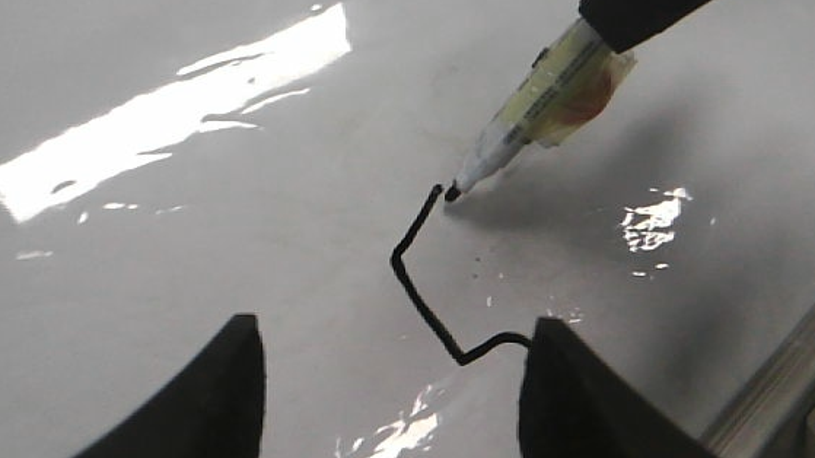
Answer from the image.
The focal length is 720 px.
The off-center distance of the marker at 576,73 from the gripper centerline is 2.4 in to the right.
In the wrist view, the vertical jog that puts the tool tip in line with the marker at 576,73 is 0.6 in up.
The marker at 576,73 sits 9.3 in from the camera.
